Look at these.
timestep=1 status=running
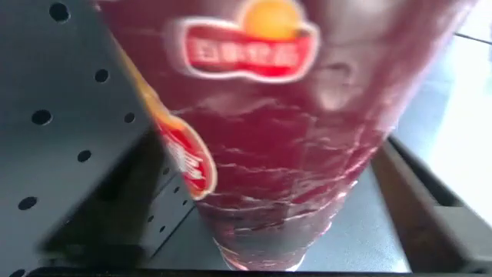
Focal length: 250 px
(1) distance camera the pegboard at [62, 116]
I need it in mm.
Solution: ~86 mm.
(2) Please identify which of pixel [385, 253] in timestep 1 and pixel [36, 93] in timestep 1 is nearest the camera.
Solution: Pixel [36, 93] in timestep 1.
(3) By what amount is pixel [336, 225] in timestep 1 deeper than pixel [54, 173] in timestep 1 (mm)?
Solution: ~104 mm.
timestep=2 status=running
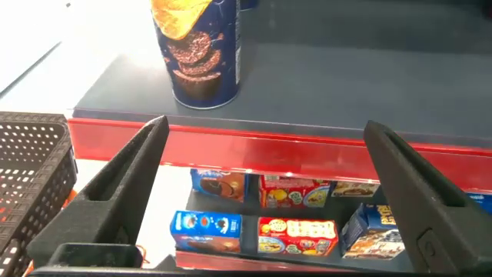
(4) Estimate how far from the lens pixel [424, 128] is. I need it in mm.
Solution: ~211 mm.
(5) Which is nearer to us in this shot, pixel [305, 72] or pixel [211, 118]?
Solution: Pixel [211, 118].
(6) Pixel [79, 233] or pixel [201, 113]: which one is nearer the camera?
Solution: Pixel [79, 233].
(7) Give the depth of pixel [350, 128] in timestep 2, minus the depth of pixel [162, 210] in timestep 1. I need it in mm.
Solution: 45 mm.
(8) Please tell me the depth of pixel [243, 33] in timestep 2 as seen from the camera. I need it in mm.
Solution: ~312 mm.
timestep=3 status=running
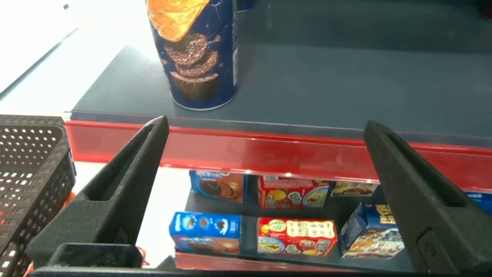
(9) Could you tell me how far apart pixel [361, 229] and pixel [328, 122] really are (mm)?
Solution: ~293 mm.
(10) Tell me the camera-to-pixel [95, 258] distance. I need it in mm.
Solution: ~62 mm.
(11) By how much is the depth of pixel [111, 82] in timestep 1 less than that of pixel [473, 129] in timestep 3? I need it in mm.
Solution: 112 mm.
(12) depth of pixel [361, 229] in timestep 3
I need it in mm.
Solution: ~422 mm.
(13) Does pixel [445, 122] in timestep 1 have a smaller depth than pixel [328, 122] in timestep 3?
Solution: No.
